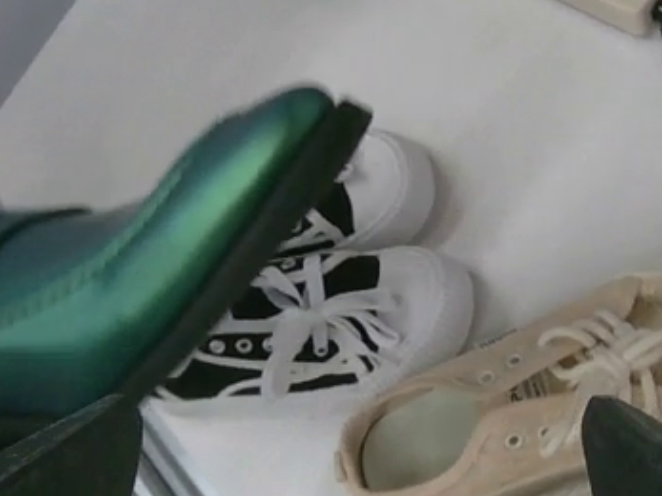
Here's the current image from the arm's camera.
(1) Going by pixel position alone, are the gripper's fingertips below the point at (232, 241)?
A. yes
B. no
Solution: A
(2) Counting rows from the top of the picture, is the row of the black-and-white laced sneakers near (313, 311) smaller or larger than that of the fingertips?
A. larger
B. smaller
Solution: B
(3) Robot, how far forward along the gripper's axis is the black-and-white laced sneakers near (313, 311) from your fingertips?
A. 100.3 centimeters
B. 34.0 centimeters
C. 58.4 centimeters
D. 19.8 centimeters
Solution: D
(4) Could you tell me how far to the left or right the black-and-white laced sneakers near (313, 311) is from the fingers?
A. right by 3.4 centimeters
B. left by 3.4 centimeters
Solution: B
